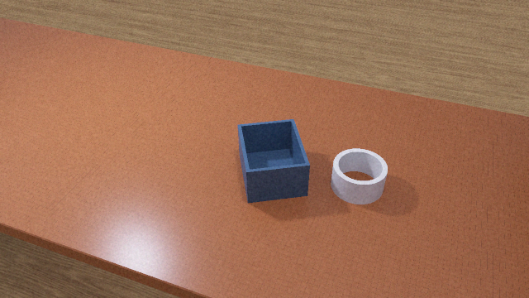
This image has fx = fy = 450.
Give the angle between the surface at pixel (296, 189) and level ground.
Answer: 90°.
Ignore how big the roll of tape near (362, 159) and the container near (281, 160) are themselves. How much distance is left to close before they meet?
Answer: 5 centimetres.
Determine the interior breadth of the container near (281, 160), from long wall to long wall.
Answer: 9 centimetres.
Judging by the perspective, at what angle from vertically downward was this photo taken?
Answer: 50°.
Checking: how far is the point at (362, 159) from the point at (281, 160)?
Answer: 15 centimetres.
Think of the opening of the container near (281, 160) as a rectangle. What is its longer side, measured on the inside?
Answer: 12 centimetres.
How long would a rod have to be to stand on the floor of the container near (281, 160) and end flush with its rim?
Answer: 7 centimetres.
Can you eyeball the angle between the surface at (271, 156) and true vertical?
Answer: 90°.
